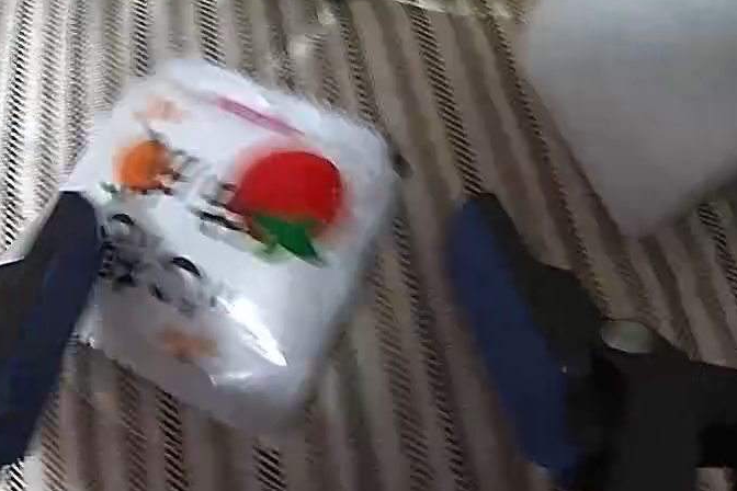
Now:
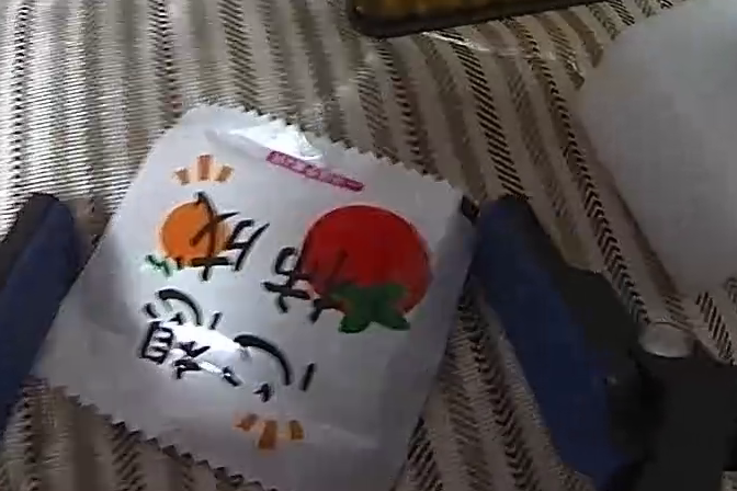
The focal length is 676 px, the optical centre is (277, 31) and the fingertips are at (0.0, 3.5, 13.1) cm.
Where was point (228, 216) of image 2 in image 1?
[179, 153]
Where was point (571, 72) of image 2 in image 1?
[520, 27]
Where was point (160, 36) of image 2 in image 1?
[141, 9]
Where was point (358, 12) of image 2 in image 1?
out of view
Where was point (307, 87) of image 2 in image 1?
[265, 44]
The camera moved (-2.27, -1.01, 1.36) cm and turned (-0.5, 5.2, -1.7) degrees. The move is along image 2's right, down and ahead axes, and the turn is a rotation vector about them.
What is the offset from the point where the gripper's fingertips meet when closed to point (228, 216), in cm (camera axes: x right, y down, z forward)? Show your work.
Match in image 1: (179, 153)
Lens distortion: small
With the camera's turn undone = (179, 153) rotated by (0.5, -5.2, 1.7) degrees = (112, 145)
Disparity in x = 112 - 228 = -116 px
Pixels from centre = 112 - 277 = -165 px
Depth = (focal length * move right - pixels from centre * move ahead) / disparity = (676 * (-2.27) - (-165) * 1.36) / (-116) = (-1534.52 - (-224.4)) / (-116) = -1310.12 / (-116) = 11.3 cm
Right of the camera = (x - centre x) * depth / focal length = (228 - 277) * 11.3 / 676 = -0.8 cm
Down from the camera = (y - centre y) * depth / focal length = (216 - 31) * 11.3 / 676 = 3.1 cm
Offset = (right, down, depth) - fingertips = (-0.8, 3.1, 11.3) - (0.0, 3.5, 13.1) = (-0.8, -0.4, -1.8) cm
Between the fingers? yes
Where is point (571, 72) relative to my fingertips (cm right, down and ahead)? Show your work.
Match in image 1: (520, 27)
Lens distortion: too large to triangulate
Estimated depth ≈ 14.4 cm
Right of the camera ≈ 6.7 cm
Down from the camera ≈ 0.9 cm
Offset = (right, down, depth) - fingertips = (6.7, 0.9, 14.4) - (0.0, 3.5, 13.1) = (6.7, -2.6, 1.3) cm
Between the fingers? no
